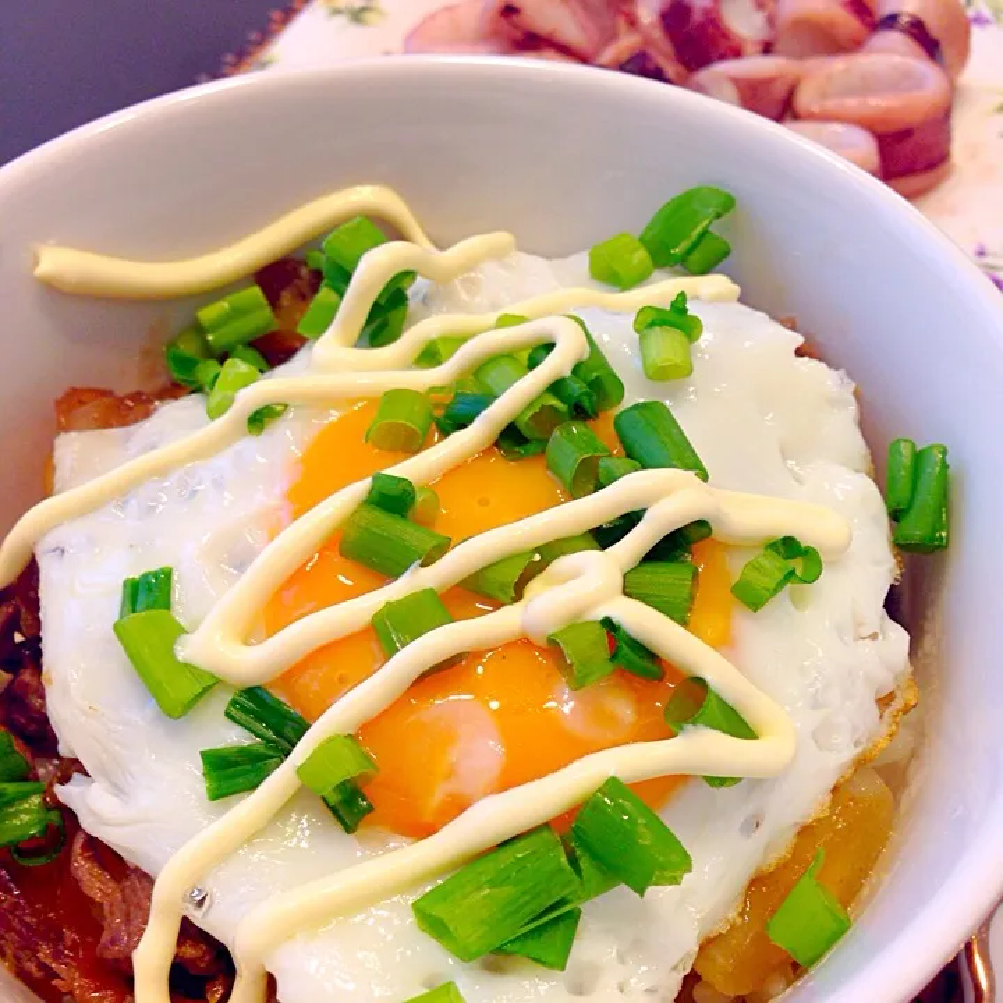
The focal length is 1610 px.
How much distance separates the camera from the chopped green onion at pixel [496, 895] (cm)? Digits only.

17.2

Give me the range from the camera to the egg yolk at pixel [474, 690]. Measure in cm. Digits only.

18.8

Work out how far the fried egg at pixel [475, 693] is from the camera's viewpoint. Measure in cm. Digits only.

18.8

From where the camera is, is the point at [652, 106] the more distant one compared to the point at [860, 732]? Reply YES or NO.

YES.

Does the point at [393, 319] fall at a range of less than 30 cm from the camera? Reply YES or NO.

YES.

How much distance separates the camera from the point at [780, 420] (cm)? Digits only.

21.4

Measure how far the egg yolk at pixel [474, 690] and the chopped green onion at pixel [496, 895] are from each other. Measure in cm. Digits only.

2.6

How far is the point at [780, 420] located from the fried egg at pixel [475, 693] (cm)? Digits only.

5.8

